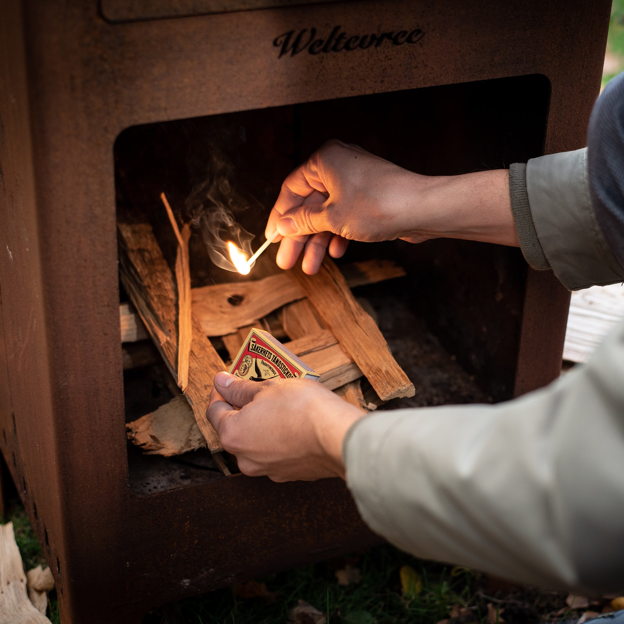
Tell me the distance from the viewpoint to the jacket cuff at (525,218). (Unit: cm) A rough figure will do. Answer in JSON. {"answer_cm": 91}
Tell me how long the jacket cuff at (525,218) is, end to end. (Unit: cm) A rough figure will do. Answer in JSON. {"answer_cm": 10}
